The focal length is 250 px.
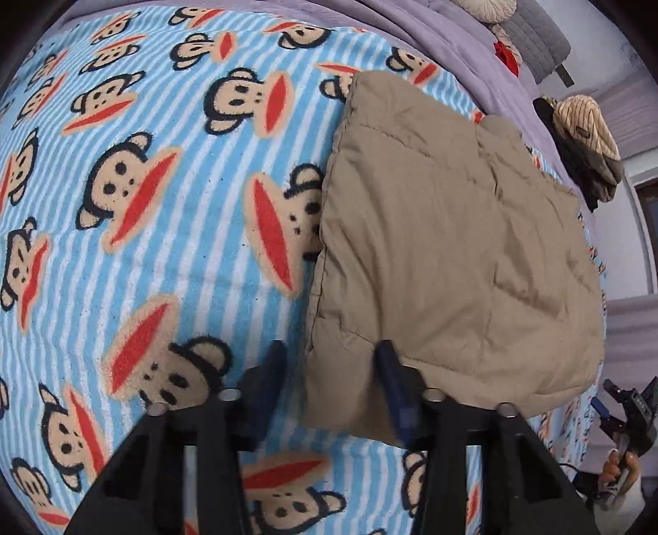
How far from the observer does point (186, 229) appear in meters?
0.12

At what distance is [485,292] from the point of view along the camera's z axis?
0.14 metres

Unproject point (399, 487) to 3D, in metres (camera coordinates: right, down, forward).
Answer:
(0.054, 0.165, 0.149)

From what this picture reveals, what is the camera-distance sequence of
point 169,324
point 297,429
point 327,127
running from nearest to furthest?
point 169,324 → point 297,429 → point 327,127

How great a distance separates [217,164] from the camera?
0.14m

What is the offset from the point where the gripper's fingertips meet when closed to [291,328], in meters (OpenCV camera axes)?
(-0.022, -0.009, 0.009)

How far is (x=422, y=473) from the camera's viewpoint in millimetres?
159

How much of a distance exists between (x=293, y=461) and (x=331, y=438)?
0.03 metres

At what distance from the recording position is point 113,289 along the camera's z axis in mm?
103

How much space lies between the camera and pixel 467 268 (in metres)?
0.13

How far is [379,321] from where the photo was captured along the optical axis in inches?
4.82

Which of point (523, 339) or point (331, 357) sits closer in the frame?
point (331, 357)

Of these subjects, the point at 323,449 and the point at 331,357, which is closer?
the point at 331,357

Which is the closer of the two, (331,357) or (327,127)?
(331,357)

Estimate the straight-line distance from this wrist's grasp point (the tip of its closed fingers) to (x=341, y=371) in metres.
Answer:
0.02

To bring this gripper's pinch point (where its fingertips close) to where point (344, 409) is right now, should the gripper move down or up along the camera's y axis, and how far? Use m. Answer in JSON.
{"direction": "down", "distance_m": 0.028}

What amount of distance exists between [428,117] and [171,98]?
19.3cm

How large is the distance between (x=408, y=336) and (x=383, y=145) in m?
0.11

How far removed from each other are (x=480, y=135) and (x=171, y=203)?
0.780 ft

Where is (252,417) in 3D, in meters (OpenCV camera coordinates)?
(-0.025, 0.043, 0.069)

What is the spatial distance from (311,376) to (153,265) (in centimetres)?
10.3

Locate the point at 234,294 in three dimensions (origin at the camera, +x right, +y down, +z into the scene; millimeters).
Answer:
(-52, 7, 130)

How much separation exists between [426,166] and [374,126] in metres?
0.04

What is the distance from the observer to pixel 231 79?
0.15 m

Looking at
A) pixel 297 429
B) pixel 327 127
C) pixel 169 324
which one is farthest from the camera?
pixel 327 127

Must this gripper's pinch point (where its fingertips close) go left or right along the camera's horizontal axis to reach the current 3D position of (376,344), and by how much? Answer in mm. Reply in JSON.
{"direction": "right", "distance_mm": 22}

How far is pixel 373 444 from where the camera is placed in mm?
152
